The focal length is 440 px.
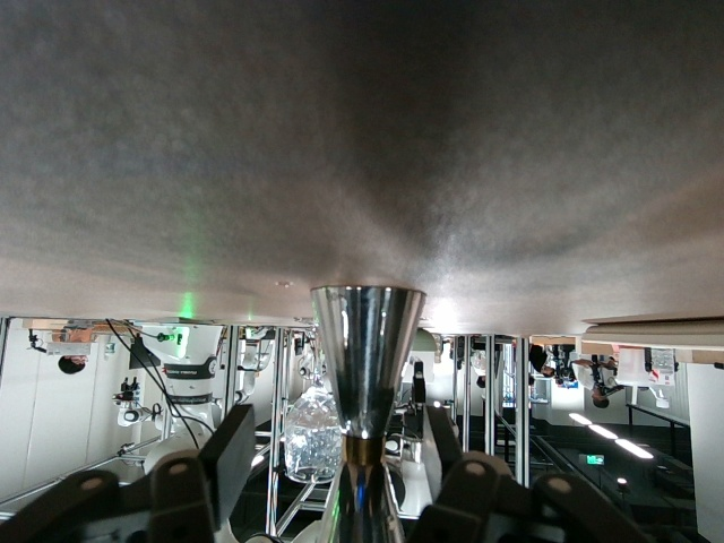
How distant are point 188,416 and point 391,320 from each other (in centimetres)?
110.2

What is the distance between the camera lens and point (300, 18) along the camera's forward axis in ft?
0.087

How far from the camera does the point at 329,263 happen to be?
0.103m

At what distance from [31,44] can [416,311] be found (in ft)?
0.434

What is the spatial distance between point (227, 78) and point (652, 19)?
0.087 ft

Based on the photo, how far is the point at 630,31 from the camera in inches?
0.93

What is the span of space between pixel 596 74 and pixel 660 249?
68 mm

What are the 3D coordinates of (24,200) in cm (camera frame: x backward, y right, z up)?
(-6.3, -5.0, 1.1)

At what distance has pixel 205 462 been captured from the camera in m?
0.118

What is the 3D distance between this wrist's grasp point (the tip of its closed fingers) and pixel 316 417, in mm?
397

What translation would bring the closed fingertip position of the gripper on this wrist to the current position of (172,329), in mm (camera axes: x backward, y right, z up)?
(-927, -472, -71)

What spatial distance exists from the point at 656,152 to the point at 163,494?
11.5 cm

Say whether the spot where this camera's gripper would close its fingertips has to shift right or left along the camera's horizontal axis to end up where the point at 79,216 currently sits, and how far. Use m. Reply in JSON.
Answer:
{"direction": "left", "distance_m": 0.033}

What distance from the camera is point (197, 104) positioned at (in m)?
0.032

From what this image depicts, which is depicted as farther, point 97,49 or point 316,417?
point 316,417

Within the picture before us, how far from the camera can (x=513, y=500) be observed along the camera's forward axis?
10.8cm

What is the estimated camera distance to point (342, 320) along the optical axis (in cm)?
14.3

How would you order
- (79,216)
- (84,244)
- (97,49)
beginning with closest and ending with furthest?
(97,49) < (79,216) < (84,244)

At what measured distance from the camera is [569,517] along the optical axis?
0.307 feet

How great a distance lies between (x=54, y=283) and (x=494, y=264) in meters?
0.199

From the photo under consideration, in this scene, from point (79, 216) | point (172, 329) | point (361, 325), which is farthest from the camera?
point (172, 329)

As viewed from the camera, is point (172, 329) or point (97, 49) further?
point (172, 329)

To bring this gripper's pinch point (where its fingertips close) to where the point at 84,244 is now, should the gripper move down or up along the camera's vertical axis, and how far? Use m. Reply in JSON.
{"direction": "up", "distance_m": 0.069}

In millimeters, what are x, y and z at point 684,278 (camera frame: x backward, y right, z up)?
(-114, 84, -1)

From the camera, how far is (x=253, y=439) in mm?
155

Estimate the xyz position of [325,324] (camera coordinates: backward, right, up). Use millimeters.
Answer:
(-148, -14, -16)

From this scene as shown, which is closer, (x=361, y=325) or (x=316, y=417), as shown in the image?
(x=361, y=325)
